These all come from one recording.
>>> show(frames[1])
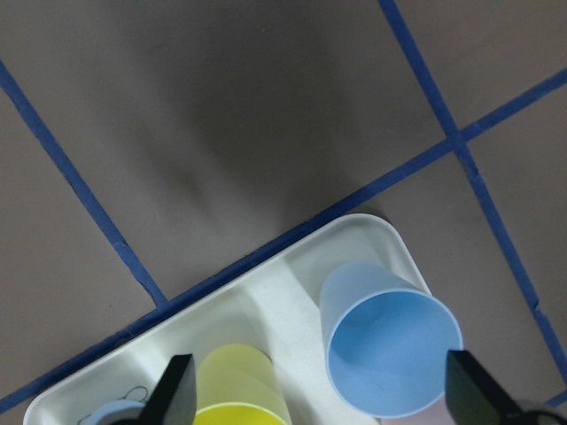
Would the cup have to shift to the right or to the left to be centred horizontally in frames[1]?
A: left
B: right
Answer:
A: left
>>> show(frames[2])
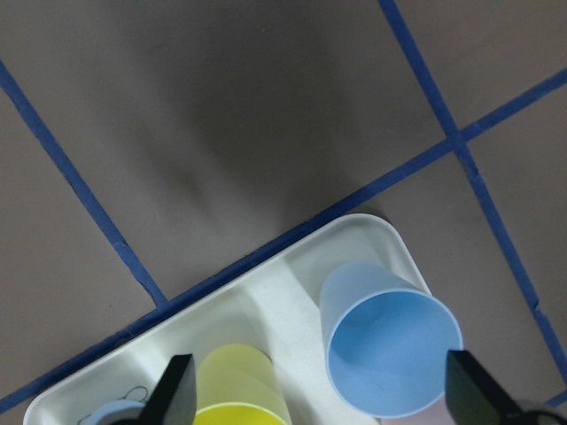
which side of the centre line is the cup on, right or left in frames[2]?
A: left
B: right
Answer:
B: right
